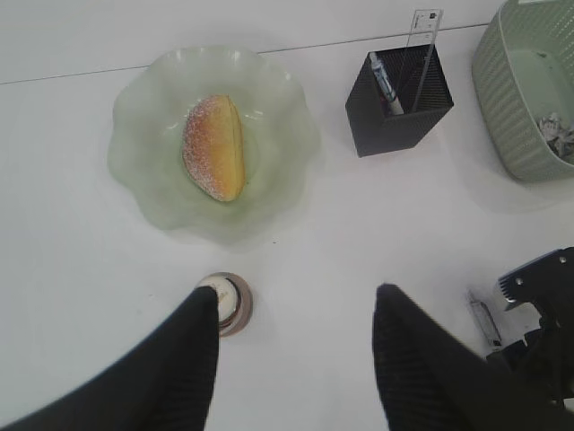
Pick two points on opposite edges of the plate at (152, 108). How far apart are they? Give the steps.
Physical size ~ 21.0 cm
Edge pixels: (114, 121), (311, 160)
Size in pixels = sqrt((311 - 114)**2 + (160 - 121)**2) = 201 px
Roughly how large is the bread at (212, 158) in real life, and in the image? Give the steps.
Physical size ~ 10.9 cm
Edge pixels: (209, 97), (215, 198)
Size in pixels = sqrt((215 - 209)**2 + (198 - 97)**2) = 101 px
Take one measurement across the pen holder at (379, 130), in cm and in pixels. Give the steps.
Physical size ~ 11.9 cm
Edge pixels: (347, 111), (446, 86)
Size in pixels = sqrt((446 - 347)**2 + (111 - 86)**2) = 102 px
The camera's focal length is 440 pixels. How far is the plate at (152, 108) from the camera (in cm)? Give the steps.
Depth = focal length * physical size / size in pixels = 440 * 21.0 / 201 = 46.0 cm
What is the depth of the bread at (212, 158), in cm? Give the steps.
Depth = focal length * physical size / size in pixels = 440 * 10.9 / 101 = 47.5 cm
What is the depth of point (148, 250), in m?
0.48
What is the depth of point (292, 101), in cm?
49.4
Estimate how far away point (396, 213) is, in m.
0.51
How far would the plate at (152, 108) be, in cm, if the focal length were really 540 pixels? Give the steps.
Depth = focal length * physical size / size in pixels = 540 * 21.0 / 201 = 56.4 cm
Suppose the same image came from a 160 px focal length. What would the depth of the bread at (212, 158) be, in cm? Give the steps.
Depth = focal length * physical size / size in pixels = 160 * 10.9 / 101 = 17.3 cm
